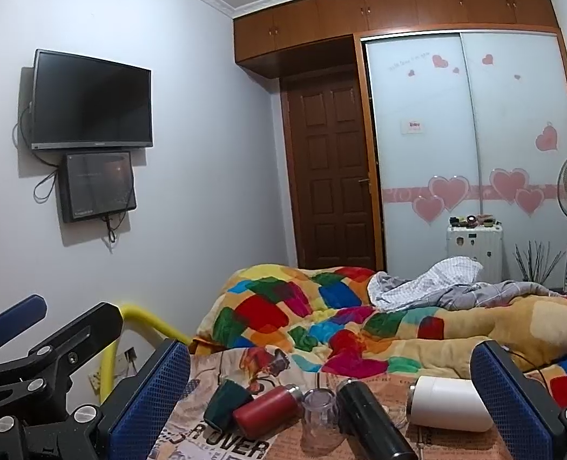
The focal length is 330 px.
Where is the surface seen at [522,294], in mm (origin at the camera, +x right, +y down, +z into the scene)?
(716, 188, 806)

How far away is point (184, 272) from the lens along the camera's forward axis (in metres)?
1.969

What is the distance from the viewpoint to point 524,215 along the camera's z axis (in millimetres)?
1836

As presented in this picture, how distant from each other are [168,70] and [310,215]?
190.0 cm

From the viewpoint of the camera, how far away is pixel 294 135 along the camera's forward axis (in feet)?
10.326

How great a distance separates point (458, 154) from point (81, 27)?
7.871 ft

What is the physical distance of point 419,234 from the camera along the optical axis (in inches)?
87.05

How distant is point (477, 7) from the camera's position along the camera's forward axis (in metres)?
1.690

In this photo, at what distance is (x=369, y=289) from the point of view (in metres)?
1.251

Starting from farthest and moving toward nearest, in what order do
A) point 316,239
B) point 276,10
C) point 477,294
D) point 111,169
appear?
1. point 316,239
2. point 276,10
3. point 111,169
4. point 477,294

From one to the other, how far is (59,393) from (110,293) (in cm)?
157.3

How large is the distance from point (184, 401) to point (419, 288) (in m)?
0.896

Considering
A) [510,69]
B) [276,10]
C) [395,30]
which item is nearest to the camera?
[510,69]

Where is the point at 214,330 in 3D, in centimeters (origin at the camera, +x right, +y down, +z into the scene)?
(-23.9, 33.4, 108.0)

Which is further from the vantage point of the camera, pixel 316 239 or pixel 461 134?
pixel 316 239

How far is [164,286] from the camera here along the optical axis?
178.9 centimetres

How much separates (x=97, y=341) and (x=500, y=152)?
2383 millimetres

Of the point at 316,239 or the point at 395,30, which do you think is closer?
the point at 395,30

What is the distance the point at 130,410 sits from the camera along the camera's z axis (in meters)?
0.087

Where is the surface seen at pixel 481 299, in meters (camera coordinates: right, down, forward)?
(0.576, 0.199, 0.836)

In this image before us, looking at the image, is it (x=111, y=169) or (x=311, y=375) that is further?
(x=111, y=169)

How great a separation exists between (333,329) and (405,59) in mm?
1978

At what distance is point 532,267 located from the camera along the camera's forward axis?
180.7cm
